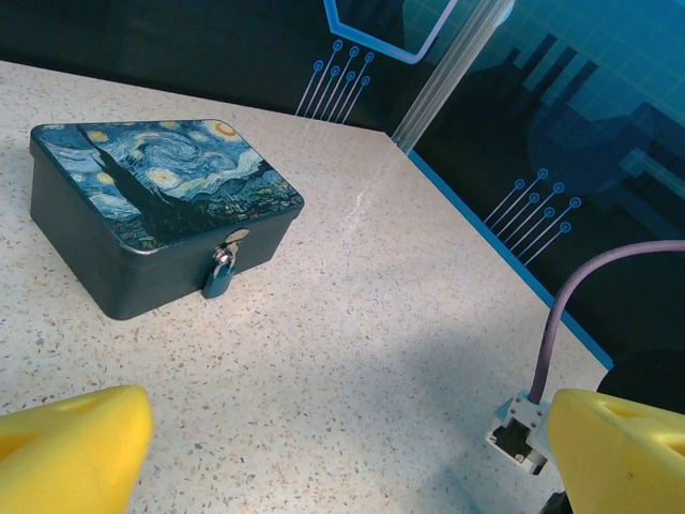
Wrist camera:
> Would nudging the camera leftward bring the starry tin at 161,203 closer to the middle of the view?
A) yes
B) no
A) yes
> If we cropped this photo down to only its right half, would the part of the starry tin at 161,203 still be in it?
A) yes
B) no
B) no
